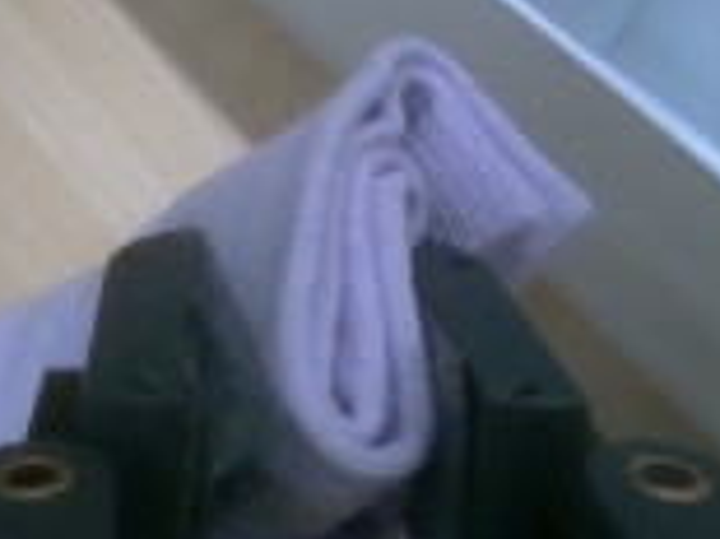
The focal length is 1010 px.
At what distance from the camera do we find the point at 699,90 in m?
0.273

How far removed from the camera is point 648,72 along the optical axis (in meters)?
0.274

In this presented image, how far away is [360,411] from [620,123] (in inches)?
4.48

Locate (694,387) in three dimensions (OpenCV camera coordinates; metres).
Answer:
(0.068, 0.024, 0.224)

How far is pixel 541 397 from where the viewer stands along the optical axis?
7.4 centimetres

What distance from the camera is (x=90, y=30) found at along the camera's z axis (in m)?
0.270

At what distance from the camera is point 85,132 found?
256 millimetres

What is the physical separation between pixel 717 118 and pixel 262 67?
4.56 inches

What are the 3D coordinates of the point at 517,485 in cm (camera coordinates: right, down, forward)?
(1.1, 1.5, 7.5)

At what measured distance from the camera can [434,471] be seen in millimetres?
81

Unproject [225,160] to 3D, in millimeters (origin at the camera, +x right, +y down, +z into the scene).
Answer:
(-35, -28, 256)

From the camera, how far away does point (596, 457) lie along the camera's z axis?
73 millimetres

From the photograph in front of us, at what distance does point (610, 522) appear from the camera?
66 millimetres

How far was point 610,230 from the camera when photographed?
20.6 centimetres
